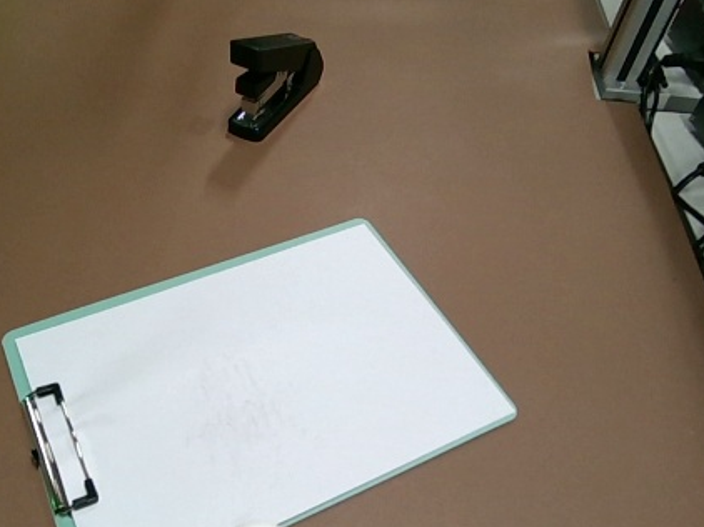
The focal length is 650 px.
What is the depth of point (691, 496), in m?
0.424
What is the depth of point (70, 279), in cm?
50.8
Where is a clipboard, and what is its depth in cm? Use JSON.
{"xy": [262, 384], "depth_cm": 45.6}
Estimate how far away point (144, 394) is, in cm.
44.5
